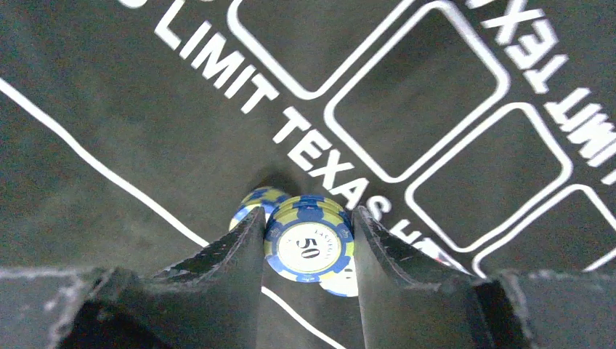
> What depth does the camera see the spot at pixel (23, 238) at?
227 millimetres.
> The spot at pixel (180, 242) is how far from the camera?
227 millimetres.
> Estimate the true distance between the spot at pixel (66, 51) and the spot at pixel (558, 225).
342 millimetres.
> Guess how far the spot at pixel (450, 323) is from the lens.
50 millimetres.
